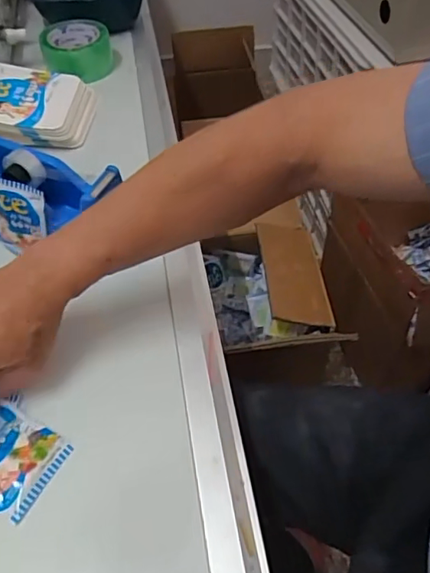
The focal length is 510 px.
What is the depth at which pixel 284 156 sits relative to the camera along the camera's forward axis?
1.115 ft

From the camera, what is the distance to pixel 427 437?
0.477 m

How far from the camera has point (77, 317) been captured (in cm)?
50.0

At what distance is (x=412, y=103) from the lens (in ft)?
0.940

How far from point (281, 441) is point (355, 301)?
61.8 cm

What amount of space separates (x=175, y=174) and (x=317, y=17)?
0.962m

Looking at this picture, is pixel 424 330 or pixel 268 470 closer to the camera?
pixel 268 470

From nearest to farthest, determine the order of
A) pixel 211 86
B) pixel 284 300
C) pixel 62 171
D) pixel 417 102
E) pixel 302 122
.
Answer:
pixel 417 102
pixel 302 122
pixel 62 171
pixel 284 300
pixel 211 86

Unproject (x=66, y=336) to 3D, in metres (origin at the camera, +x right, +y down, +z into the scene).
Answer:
(-0.137, 0.044, 0.489)

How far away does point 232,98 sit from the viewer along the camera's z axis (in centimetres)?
140.5

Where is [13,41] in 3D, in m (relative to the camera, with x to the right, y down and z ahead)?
(-0.320, -0.389, 0.790)

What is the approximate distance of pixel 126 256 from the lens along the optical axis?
15.63 inches

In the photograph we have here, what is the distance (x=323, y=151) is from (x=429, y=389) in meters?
0.793

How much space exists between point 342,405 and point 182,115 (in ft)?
3.501

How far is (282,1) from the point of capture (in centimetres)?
130.1

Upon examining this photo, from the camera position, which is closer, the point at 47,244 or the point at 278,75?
the point at 47,244

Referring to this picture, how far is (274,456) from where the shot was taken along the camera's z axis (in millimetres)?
554

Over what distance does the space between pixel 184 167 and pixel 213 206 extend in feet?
0.114

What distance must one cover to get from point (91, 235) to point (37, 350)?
10.2 cm

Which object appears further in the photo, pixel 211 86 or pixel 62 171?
pixel 211 86

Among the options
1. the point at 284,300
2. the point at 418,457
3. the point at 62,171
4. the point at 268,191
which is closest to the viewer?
the point at 268,191

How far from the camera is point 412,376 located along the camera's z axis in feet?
3.381

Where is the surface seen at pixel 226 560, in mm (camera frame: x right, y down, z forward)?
(9, 190, 381)
